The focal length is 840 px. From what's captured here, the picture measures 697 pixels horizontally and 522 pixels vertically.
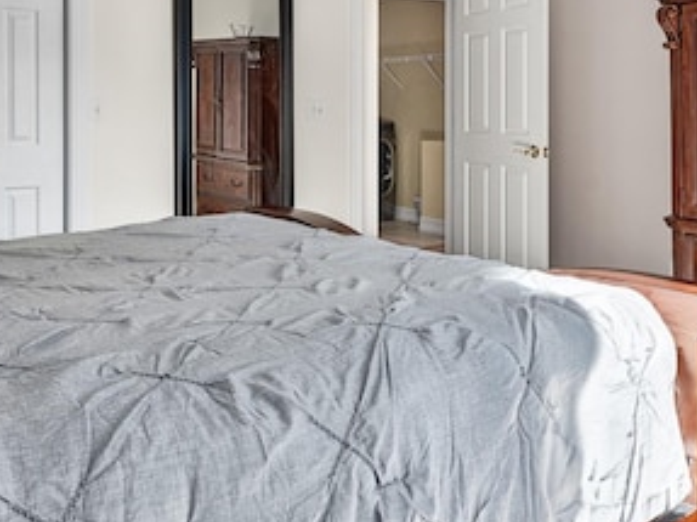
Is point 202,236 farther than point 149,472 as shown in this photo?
Yes

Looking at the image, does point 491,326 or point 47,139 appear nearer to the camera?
point 491,326

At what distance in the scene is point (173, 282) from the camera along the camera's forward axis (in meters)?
1.73

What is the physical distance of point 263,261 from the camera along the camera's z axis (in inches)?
76.2

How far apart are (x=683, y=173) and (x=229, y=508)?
123 inches

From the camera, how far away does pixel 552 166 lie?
4.78 m

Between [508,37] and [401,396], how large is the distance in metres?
3.75

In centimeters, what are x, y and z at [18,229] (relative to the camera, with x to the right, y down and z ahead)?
(-142, -14, 355)

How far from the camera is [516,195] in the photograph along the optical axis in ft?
15.3

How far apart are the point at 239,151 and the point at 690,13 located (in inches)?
84.4

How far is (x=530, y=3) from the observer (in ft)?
14.5

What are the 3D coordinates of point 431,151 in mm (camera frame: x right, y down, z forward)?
(709, -959, 7243)

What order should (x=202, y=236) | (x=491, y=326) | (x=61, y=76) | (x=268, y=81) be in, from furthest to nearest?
(x=268, y=81)
(x=61, y=76)
(x=202, y=236)
(x=491, y=326)

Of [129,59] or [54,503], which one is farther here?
[129,59]

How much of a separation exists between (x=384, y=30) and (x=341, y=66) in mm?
3229

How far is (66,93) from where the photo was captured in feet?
11.7

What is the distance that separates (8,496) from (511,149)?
13.3ft

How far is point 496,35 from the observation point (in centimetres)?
464

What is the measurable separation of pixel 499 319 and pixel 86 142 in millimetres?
2706

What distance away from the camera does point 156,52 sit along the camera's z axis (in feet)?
12.5

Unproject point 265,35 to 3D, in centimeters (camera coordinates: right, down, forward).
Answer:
(-42, -116, 418)

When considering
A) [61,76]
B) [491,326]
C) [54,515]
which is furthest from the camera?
[61,76]

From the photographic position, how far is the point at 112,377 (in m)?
1.10
